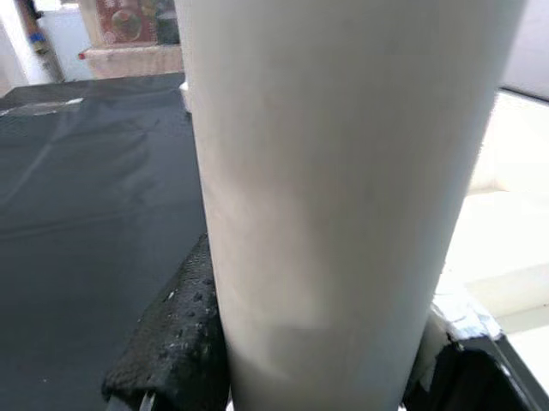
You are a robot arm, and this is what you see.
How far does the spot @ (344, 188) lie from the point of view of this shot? 5.0 cm.
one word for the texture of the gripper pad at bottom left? Bumpy
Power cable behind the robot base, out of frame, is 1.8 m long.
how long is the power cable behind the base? The power cable is 1.8 m long.
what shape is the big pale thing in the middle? Cylinder, like a tube
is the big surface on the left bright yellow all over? No, it's dark grey/black
